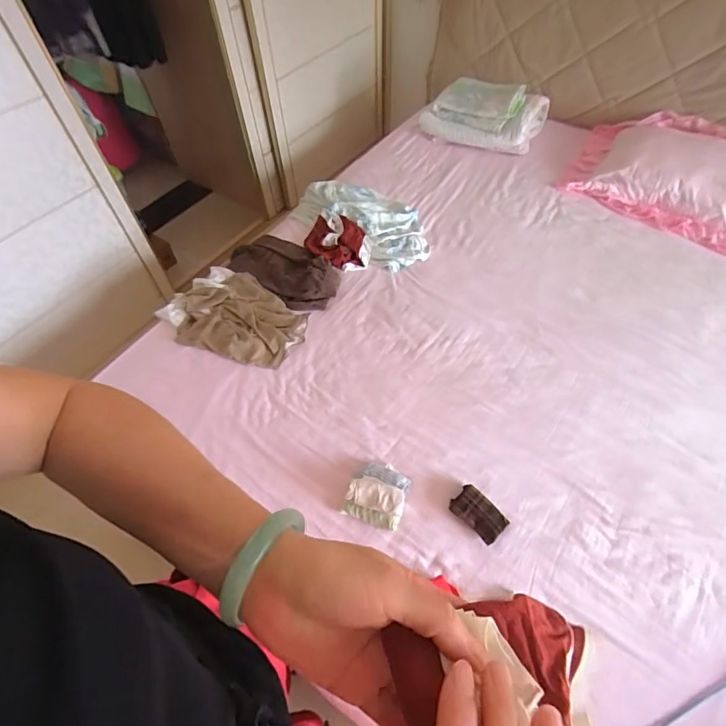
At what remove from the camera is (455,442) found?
3.151 feet

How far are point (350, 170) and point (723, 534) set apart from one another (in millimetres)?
1494

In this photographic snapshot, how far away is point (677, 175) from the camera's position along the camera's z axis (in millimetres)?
1351

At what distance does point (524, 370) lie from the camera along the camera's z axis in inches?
41.96

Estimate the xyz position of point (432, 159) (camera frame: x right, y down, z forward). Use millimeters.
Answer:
(253, -740, 1584)

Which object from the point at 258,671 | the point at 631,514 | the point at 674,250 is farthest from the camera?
the point at 674,250

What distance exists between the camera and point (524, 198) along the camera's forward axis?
57.04 inches

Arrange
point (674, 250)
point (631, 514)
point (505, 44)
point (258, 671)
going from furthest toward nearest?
point (505, 44)
point (674, 250)
point (631, 514)
point (258, 671)

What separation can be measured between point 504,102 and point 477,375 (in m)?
1.114

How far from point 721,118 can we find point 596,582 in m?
1.549

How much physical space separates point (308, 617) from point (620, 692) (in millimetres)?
759

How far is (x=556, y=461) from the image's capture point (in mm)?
912

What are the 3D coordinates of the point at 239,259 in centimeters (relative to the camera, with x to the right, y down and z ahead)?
(-37.1, -31.0, 130.8)

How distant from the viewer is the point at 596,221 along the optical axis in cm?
137.3

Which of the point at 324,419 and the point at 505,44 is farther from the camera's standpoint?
the point at 505,44

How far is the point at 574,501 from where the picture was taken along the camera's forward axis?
2.870 feet

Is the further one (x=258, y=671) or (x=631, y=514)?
(x=631, y=514)

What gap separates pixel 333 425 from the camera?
989mm

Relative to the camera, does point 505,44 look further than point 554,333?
Yes

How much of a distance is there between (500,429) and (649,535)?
331 millimetres

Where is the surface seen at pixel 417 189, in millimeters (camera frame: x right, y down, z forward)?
(186, -595, 1498)

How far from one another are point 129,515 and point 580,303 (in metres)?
1.200

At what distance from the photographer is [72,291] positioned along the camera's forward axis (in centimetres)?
133.8
